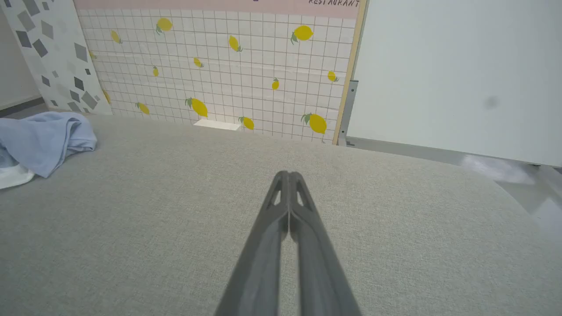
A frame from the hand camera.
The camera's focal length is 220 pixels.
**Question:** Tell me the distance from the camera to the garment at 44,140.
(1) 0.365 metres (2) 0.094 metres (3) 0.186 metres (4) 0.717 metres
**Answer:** 1

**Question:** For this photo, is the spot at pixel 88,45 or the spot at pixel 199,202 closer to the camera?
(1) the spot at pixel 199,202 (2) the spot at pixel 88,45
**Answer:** 1

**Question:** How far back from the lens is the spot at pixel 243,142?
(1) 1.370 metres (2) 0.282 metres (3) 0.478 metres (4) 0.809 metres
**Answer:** 3

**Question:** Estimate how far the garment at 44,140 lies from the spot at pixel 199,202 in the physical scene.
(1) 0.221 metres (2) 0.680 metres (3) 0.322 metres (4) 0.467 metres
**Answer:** 3

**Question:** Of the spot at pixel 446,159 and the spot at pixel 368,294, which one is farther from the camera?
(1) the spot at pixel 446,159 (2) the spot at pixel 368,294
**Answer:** 1

